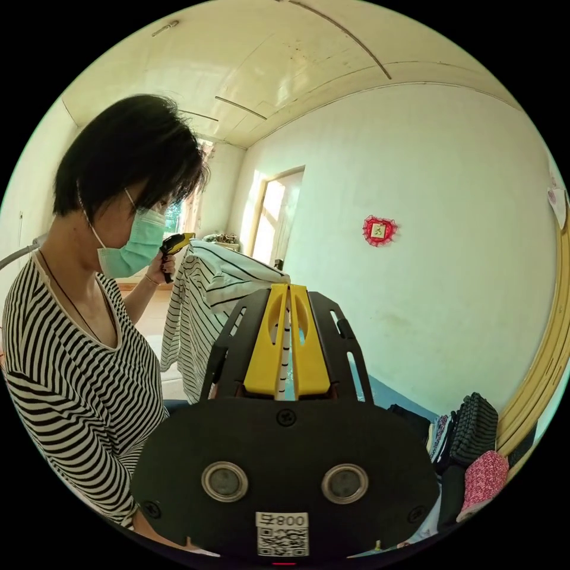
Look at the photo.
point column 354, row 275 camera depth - 1.39 m
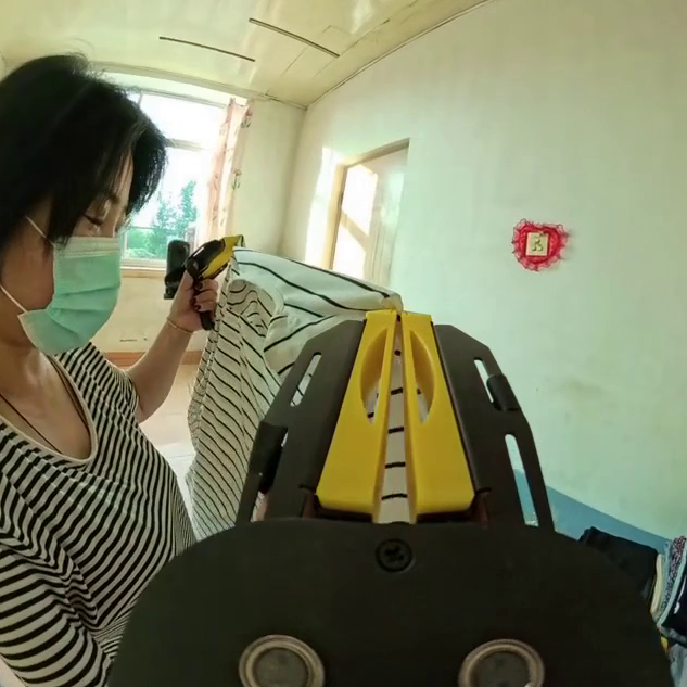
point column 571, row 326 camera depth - 1.14 m
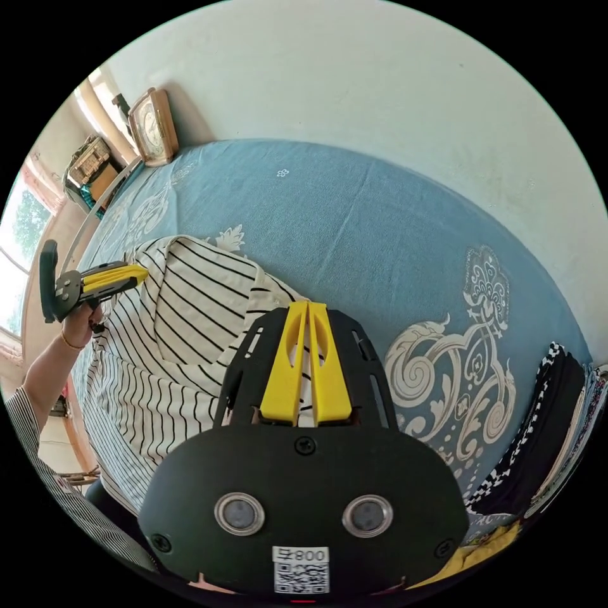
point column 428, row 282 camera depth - 0.20 m
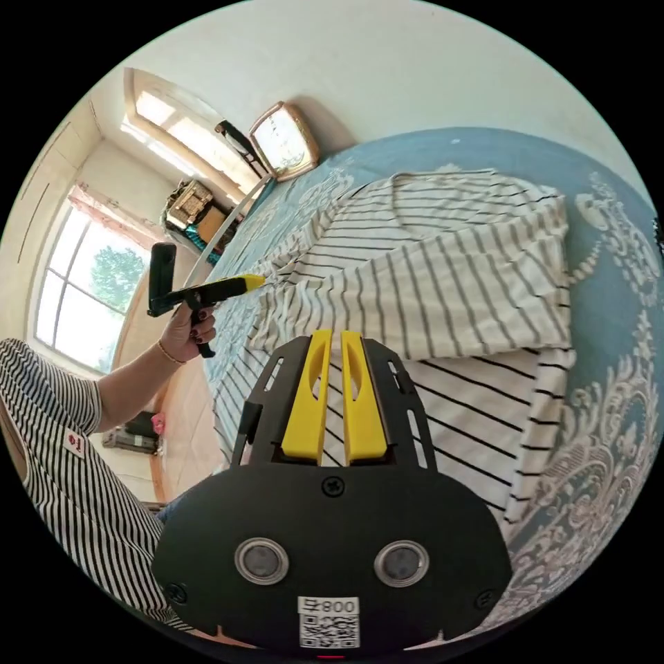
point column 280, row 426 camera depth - 0.07 m
